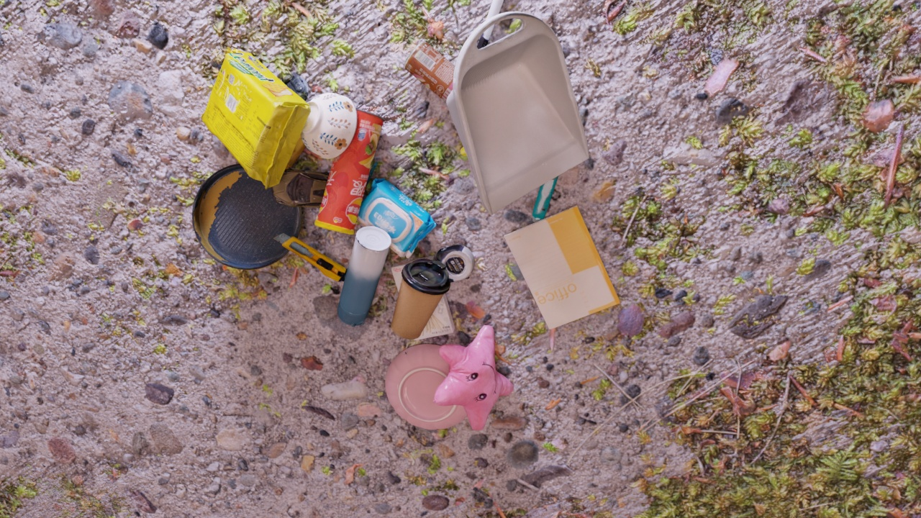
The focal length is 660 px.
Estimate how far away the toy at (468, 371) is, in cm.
126.0
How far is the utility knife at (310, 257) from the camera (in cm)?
124.9
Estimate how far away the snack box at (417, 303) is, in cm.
127.7
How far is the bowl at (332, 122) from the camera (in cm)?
113.0
